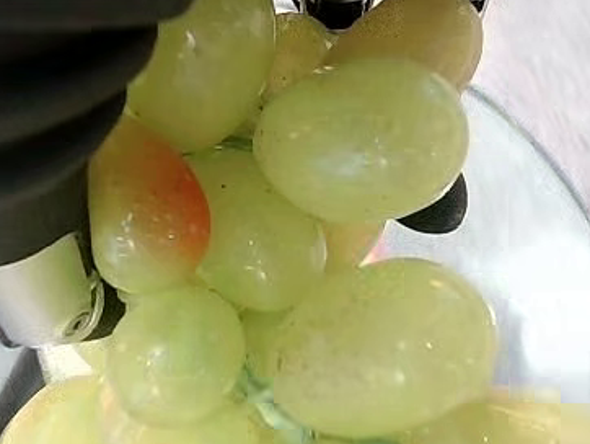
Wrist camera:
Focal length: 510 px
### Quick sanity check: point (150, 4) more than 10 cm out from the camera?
no

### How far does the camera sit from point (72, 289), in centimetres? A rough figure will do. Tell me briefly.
The camera sees point (72, 289) at a depth of 8 cm.

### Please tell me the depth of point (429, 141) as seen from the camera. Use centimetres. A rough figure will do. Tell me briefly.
Point (429, 141) appears at a camera distance of 7 cm.

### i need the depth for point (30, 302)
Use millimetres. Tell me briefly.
Point (30, 302) sits 72 mm from the camera.

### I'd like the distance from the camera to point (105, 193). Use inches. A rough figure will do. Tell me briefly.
Seen from the camera, point (105, 193) lies at a depth of 3 in.

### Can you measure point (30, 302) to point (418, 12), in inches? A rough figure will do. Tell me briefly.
The straight-line distance between point (30, 302) and point (418, 12) is 3 in.

